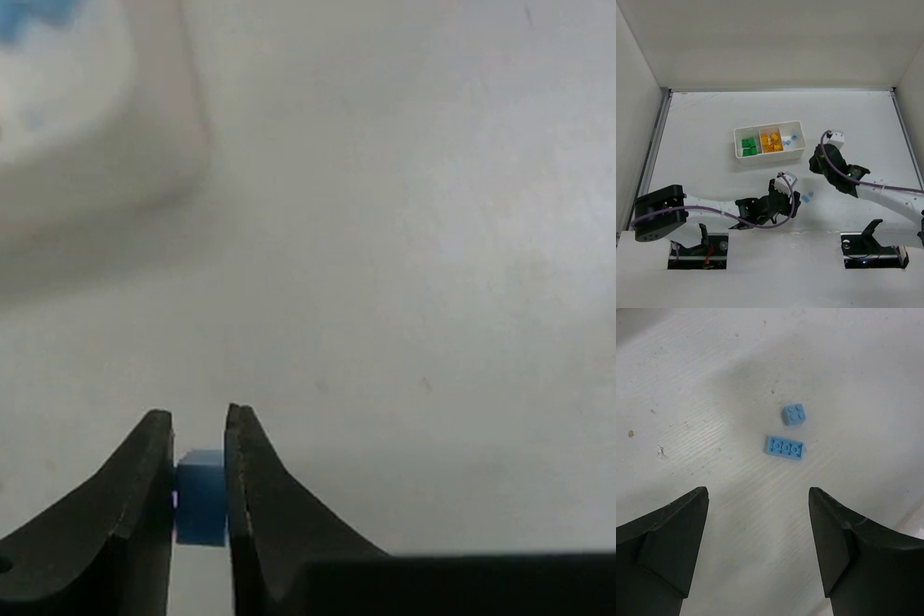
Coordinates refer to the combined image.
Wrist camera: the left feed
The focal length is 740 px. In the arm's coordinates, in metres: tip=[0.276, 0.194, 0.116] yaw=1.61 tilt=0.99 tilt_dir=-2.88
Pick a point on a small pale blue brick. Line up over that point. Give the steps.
Small pale blue brick: at (201, 497)
Going straight down, the gripper lands at: (307, 411)
Offset right in the picture ≈ 0.005 m, after correcting for the viewing angle (in raw pixels, the point is left of the landing spot)
Offset up in the picture ≈ -0.013 m
Picture right, in the arm's axes = (cos(yaw), sin(yaw)) = (cos(1.61), sin(1.61)) = (-0.039, 0.999)
Picture up, in the arm's axes = (-sin(yaw), cos(yaw)) = (-0.999, -0.039)
Move = offset right * picture right + offset up * picture up = 0.005 * (-0.039, 0.999) + (-0.013) * (-0.999, -0.039) = (0.013, 0.006) m
New position = tip + move = (0.276, 0.194) + (0.013, 0.006) = (0.289, 0.200) m
Distance to move = sqrt(0.013^2 + 0.006^2) = 0.014 m
Lined up before the move (within 0.02 m)? 0.014 < 0.02, so yes
